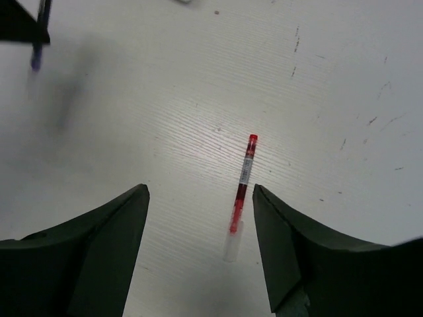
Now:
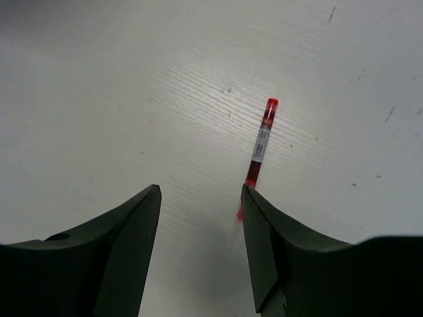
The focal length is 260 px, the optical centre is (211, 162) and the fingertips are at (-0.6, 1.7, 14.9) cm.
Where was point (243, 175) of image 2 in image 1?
[232, 196]
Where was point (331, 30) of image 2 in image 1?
[294, 83]
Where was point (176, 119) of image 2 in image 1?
[176, 152]
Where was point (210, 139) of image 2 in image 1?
[205, 167]
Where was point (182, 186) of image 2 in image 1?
[182, 208]
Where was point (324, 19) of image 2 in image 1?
[288, 75]
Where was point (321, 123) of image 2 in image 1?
[292, 152]
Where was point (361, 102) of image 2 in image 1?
[321, 135]
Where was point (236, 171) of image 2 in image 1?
[227, 193]
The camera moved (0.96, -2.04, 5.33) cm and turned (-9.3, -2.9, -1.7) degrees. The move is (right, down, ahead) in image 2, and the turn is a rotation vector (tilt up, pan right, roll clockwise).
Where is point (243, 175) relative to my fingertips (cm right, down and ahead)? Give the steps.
In image 1: (232, 196)
Lens distortion: small
With the camera's turn undone = (232, 196) rotated by (9.3, 2.9, 1.7) degrees = (245, 154)
Parallax in y = 154 - 175 = -21 px
Pixels from centre = 154 - 162 = -8 px
Depth = (focal length * move down - pixels from centre * move ahead) / parallax = (260 * (-2.04) - (-8) * 5.33) / (-21) = (-530.4 - (-42.64)) / (-21) = -487.76 / (-21) = 23.2 cm
Right of the camera = (x - centre x) * depth / focal length = (243 - 211) * 23.2 / 260 = 2.9 cm
Down from the camera = (y - centre y) * depth / focal length = (175 - 162) * 23.2 / 260 = 1.2 cm
Offset = (right, down, depth) - fingertips = (2.9, 1.2, 23.2) - (-0.6, 1.7, 14.9) = (3.5, -0.5, 8.3) cm
Is that point where the fingertips would close? no
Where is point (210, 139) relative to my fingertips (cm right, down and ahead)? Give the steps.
In image 1: (205, 167)
Lens distortion: small
With the camera's turn undone = (205, 167) rotated by (9.3, 2.9, 1.7) degrees = (219, 125)
Parallax in y = 125 - 139 = -14 px
Pixels from centre = 125 - 162 = -37 px
Depth = (focal length * move down - pixels from centre * move ahead) / parallax = (260 * (-2.04) - (-37) * 5.33) / (-14) = (-530.4 - (-197.21)) / (-14) = -333.19 / (-14) = 23.8 cm
Right of the camera = (x - centre x) * depth / focal length = (210 - 211) * 23.8 / 260 = -0.1 cm
Down from the camera = (y - centre y) * depth / focal length = (139 - 162) * 23.8 / 260 = -2.1 cm
Offset = (right, down, depth) - fingertips = (-0.1, -2.1, 23.8) - (-0.6, 1.7, 14.9) = (0.5, -3.8, 8.9) cm
Is that point where the fingertips would close? no
